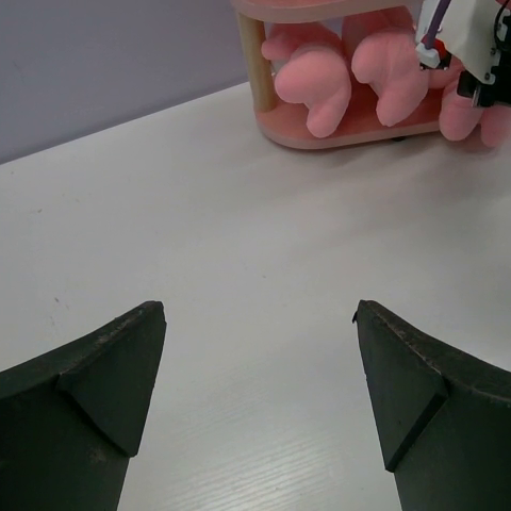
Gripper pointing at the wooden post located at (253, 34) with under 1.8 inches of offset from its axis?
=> no
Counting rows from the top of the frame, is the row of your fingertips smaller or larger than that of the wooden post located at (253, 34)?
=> The row number is larger for the fingertips.
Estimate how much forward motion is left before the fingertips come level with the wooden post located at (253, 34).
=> Roughly 417 millimeters ahead of the tips.
